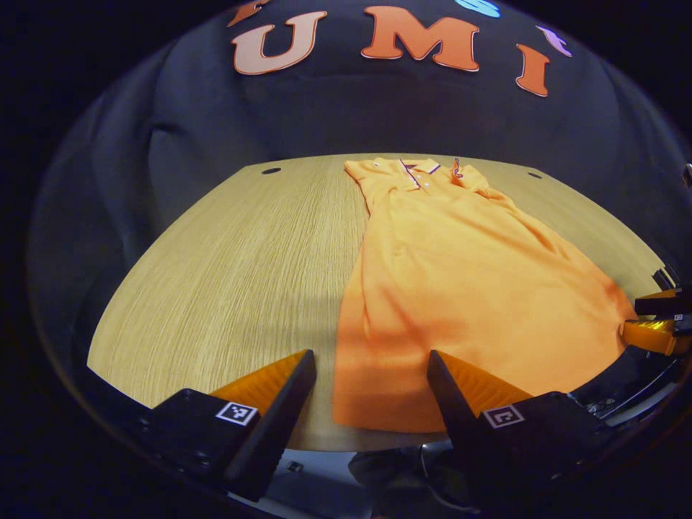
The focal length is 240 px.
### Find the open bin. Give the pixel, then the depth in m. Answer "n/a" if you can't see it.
n/a

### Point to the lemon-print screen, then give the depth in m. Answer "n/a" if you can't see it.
n/a

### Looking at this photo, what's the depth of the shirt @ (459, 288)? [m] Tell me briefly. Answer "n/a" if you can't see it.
Estimated at 0.20 metres.

